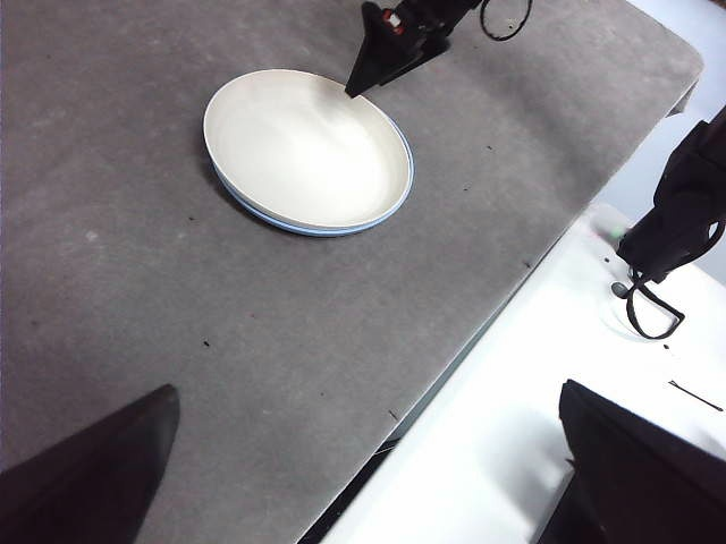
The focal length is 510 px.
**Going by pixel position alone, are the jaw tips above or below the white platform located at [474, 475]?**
above

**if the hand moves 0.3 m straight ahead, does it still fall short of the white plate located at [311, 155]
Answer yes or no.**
yes

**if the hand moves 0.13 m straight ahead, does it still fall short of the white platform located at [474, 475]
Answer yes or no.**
yes

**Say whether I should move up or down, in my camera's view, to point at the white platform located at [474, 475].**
down

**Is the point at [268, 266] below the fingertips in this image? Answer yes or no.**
no

